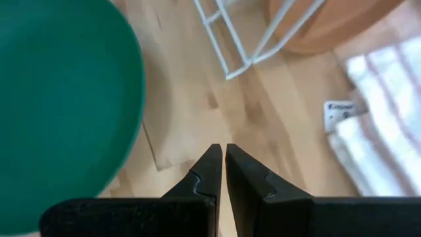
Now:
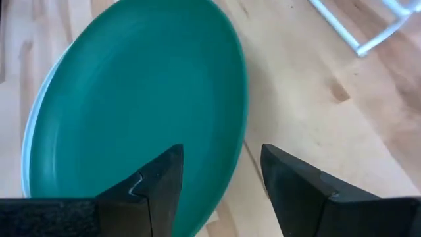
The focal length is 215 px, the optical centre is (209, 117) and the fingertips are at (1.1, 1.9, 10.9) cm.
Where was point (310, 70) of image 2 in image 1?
[198, 82]
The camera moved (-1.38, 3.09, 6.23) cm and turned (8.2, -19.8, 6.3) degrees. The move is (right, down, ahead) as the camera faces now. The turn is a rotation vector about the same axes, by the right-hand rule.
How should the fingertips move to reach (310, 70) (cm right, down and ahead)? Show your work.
Match in image 1: (198, 82)
Lens distortion: small
Corrected for the turn = (198, 82) rotated by (-8.2, 19.8, -6.3) degrees = (272, 110)
Shift in y = 110 - 70 = 40 px
Pixels from centre = 110 - 117 = -7 px
Depth = (focal length · move down - pixels from centre · move ahead) / shift = (215 · 3.09 - (-7) · 6.23) / 40 = (664.35 - (-43.61)) / 40 = 707.96 / 40 = 17.7 cm
Right of the camera = (x - centre x) · depth / focal length = (310 - 209) · 17.7 / 215 = 8.3 cm
Down from the camera = (y - centre y) · depth / focal length = (70 - 117) · 17.7 / 215 = -3.9 cm
From the fingertips = (right, down, depth) - fingertips = (8.3, -3.9, 17.7) - (1.1, 1.9, 10.9) = (7.2, -5.8, 6.8) cm
If I closed now, would that point be between the fingertips? no
